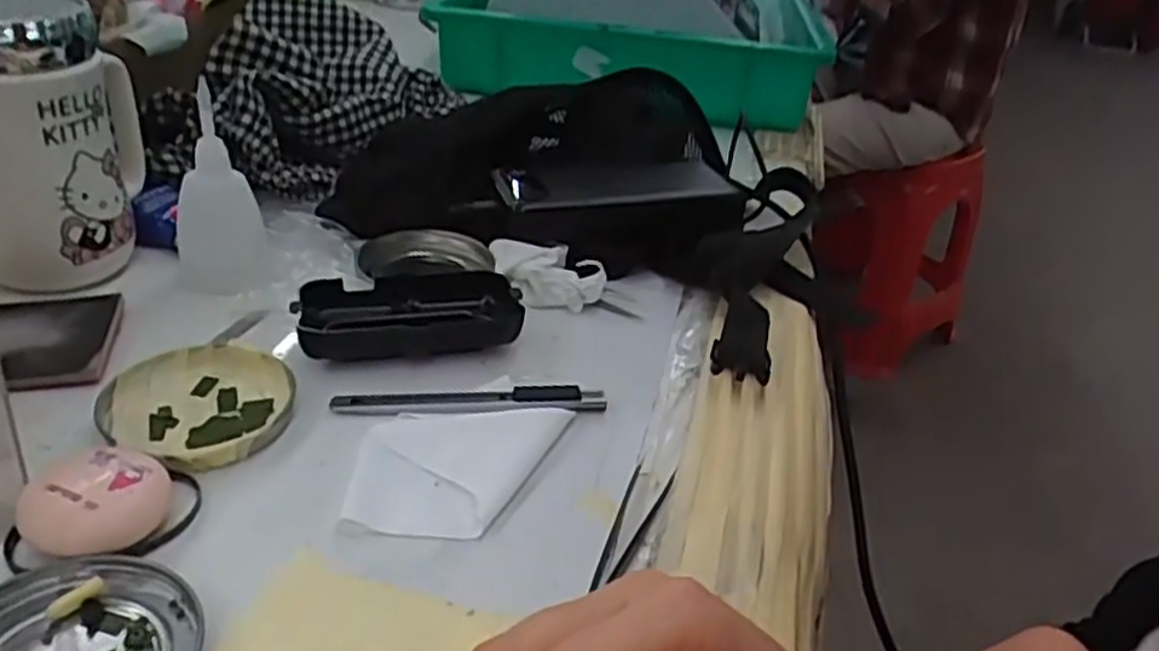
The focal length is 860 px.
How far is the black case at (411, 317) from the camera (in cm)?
44.4
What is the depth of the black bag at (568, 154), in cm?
58.6
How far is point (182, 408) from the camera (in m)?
0.377
